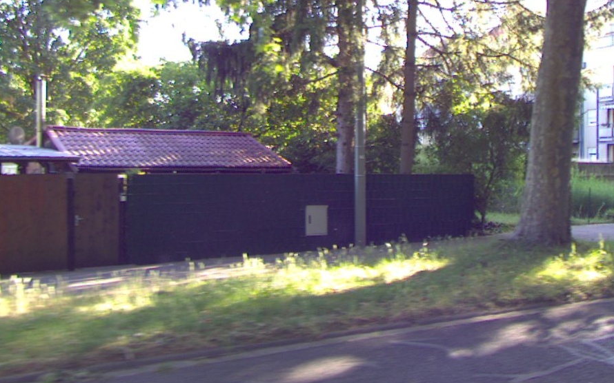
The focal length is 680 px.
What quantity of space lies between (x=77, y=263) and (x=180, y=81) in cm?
1205

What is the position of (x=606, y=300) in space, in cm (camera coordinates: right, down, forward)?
(317, 111, 734)

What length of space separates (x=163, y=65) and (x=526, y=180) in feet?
56.8

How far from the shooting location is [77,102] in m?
32.4

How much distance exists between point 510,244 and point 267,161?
905 cm

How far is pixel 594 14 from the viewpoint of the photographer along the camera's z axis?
16615 millimetres

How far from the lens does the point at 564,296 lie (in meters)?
7.51

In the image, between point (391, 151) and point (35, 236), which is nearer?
point (35, 236)

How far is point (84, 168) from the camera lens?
1343cm

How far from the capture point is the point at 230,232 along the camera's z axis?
49.4ft

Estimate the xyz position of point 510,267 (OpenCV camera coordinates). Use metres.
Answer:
(2.52, 0.91, 8.54)

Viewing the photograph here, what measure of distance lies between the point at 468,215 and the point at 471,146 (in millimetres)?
1857

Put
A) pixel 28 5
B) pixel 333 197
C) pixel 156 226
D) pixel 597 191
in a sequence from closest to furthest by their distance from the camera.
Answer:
1. pixel 156 226
2. pixel 333 197
3. pixel 597 191
4. pixel 28 5

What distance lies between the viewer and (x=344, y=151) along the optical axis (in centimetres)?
1879

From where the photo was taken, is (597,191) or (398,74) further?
(597,191)

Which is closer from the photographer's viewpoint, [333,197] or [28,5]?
[333,197]

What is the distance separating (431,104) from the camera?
22156 mm

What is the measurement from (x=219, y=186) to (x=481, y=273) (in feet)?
25.7

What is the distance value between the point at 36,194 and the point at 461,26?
1072 cm

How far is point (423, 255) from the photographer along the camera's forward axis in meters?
10.2

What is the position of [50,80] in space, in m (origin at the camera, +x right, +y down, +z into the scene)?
(-12.00, -4.99, 31.33)

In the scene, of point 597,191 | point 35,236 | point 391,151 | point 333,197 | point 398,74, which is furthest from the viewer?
point 597,191

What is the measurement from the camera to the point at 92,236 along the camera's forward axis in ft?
44.5
